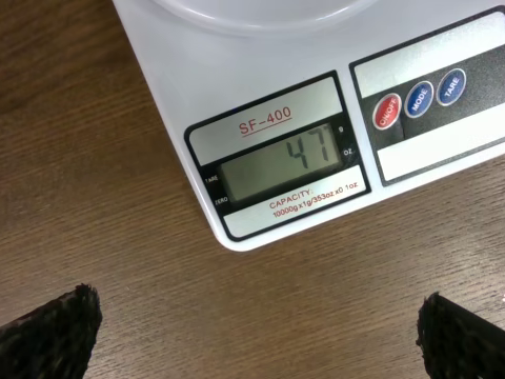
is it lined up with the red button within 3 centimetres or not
no

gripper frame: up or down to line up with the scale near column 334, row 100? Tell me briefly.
The gripper should go up.

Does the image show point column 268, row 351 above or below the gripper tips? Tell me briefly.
In the image, point column 268, row 351 is below the gripper tips.

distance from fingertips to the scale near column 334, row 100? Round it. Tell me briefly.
roughly 9 centimetres

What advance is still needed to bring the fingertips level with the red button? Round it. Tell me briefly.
I'd say 8 centimetres.

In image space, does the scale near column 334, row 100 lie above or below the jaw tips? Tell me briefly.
The scale near column 334, row 100 appears above the jaw tips in the photo.

